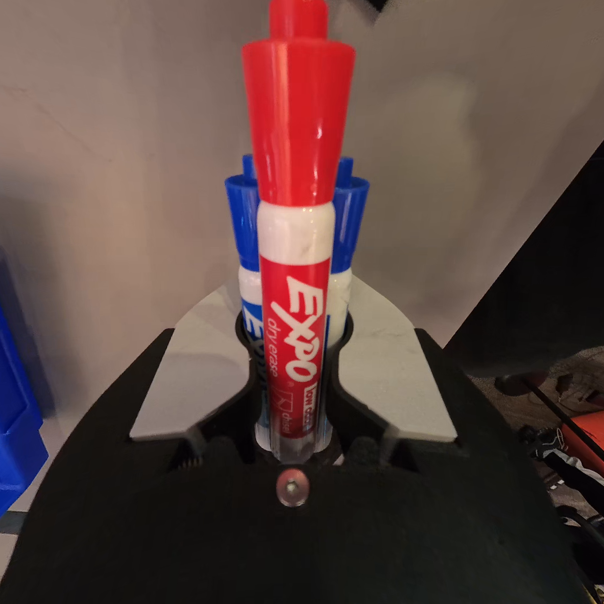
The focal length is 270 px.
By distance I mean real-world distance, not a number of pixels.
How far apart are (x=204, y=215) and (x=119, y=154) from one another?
0.053m

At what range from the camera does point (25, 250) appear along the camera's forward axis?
6.58 inches

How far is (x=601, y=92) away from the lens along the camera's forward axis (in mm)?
155

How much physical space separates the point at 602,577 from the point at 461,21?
1691 millimetres

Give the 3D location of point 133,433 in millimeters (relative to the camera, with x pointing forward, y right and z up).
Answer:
(61, -38, -30)

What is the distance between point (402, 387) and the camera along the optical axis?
7.3 centimetres

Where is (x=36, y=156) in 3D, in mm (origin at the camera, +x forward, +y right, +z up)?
(143, -145, 79)

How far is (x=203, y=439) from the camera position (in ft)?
0.212

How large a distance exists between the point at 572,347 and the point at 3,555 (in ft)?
1.336

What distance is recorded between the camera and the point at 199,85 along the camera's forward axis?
0.136m

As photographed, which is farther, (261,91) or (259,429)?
(259,429)

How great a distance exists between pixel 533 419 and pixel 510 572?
6.739 feet

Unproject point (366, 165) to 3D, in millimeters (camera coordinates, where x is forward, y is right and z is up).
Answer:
(163, 38, 82)

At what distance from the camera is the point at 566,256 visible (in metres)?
0.240

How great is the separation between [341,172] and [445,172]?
0.138 metres

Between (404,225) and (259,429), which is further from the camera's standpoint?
(404,225)

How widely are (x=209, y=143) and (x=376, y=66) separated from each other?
3.77 inches

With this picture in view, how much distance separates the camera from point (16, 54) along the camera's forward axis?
12.3 centimetres

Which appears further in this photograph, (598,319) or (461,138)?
(598,319)

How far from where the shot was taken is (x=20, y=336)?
19.7 cm

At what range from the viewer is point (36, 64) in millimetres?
125

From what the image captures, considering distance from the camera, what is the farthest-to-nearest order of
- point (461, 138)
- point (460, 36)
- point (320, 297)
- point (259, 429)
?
point (461, 138)
point (460, 36)
point (259, 429)
point (320, 297)

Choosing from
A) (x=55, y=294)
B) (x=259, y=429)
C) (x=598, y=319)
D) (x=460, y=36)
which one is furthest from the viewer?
(x=598, y=319)
